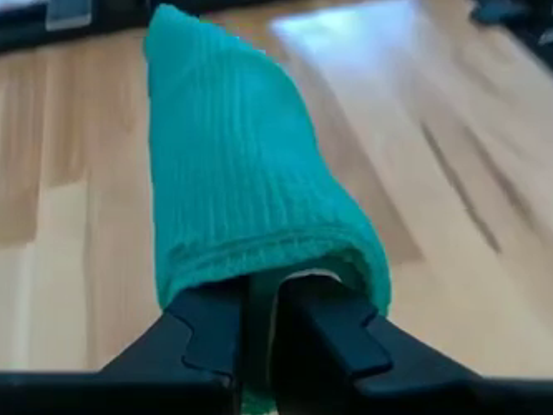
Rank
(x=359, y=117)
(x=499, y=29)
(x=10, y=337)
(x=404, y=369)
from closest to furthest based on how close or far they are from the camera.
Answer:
(x=404, y=369)
(x=10, y=337)
(x=359, y=117)
(x=499, y=29)

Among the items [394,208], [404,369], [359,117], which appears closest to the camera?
[404,369]

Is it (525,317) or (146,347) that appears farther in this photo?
(525,317)

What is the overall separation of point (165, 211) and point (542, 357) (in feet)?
0.98

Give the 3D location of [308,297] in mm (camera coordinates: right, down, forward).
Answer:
(4, 13, 82)

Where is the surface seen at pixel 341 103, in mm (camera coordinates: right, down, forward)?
(55, -93, 489)

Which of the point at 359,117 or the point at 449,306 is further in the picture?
the point at 359,117

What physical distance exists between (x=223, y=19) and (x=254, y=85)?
49.5 cm

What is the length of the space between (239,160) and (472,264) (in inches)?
12.07

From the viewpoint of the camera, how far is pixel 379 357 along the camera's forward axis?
65 mm

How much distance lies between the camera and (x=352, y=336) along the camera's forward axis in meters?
0.07

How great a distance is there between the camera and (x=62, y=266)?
0.37 meters

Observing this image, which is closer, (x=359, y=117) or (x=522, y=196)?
(x=522, y=196)

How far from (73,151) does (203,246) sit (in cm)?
40.0

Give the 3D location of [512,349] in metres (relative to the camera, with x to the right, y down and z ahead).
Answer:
(0.135, 0.082, 0.341)

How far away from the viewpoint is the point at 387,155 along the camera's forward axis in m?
0.45

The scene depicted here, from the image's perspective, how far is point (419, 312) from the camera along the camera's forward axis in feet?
1.17

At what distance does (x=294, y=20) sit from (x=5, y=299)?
16.01 inches

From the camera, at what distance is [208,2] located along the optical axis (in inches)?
22.87

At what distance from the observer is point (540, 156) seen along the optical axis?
44.3 cm

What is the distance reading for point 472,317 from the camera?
1.163 feet

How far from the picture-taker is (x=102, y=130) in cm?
47.0

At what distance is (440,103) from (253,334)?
431mm
